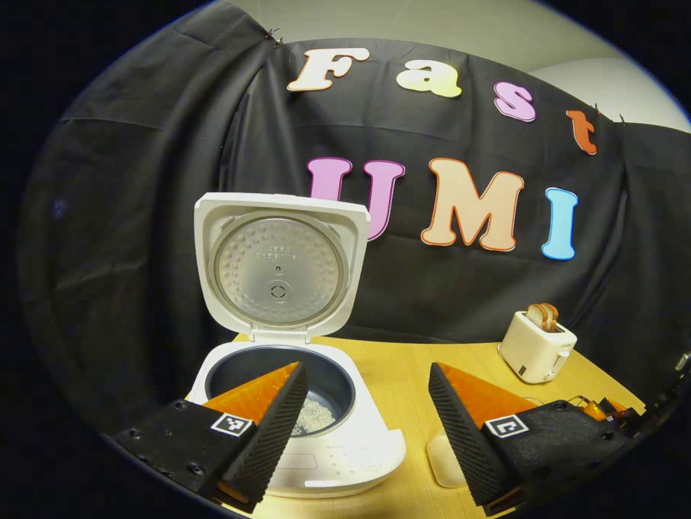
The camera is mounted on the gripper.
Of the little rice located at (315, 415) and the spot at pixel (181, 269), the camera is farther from the spot at pixel (181, 269).
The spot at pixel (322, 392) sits 34.0 cm from the camera.
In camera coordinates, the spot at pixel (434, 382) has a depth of 12.3 cm.
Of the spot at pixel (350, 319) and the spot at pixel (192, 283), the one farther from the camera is the spot at pixel (350, 319).
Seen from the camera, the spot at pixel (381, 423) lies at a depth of 20.6 cm.
